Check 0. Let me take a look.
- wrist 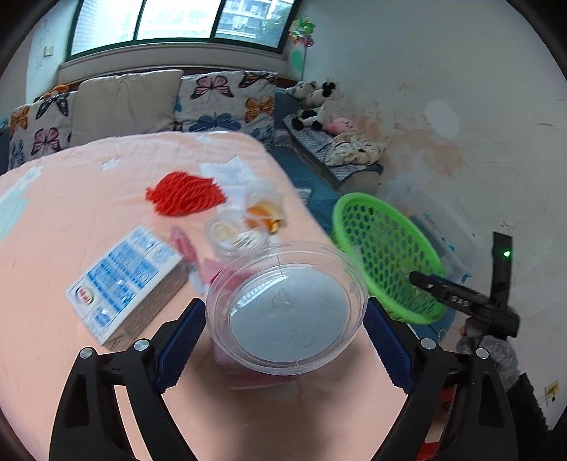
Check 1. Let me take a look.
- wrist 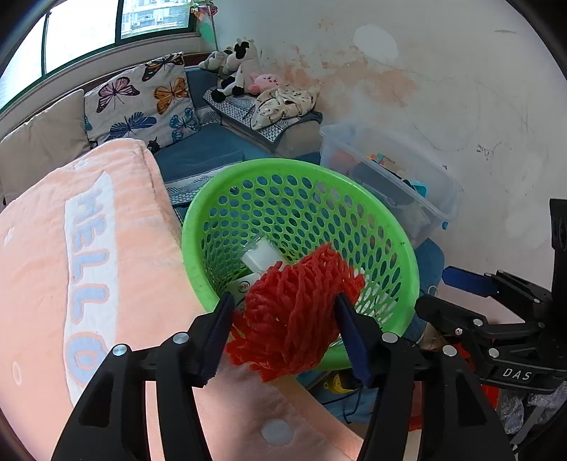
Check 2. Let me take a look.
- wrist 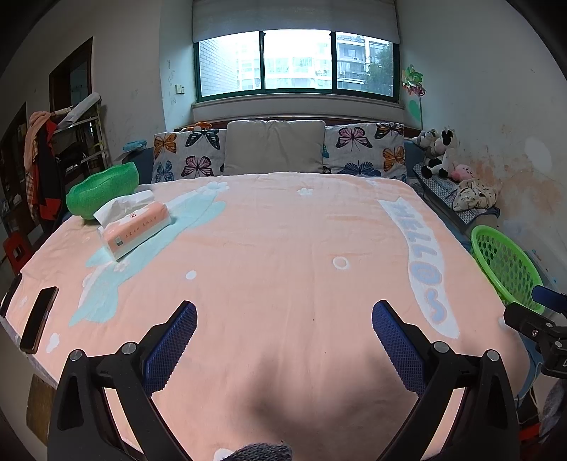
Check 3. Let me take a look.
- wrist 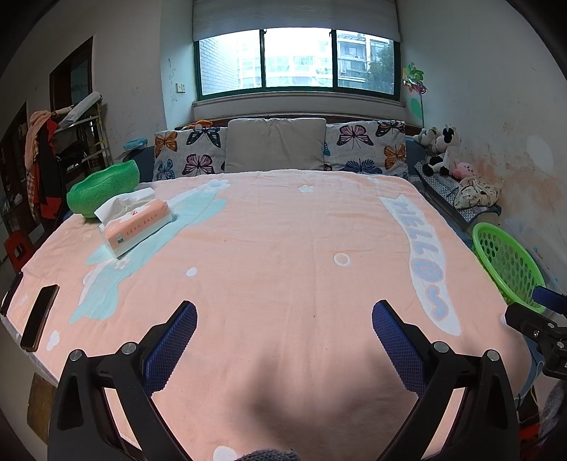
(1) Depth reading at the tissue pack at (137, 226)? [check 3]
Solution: Depth: 0.365m.
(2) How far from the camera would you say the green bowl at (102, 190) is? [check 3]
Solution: Estimated at 0.409m.
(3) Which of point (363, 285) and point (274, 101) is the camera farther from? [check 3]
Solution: Point (274, 101), by depth.
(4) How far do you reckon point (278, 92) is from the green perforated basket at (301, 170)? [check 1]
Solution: approx 0.733m
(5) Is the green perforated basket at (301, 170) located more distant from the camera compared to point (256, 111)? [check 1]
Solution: No
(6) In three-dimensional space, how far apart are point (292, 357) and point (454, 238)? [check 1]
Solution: Approximately 0.860m.
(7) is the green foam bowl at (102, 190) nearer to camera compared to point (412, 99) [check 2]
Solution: Yes
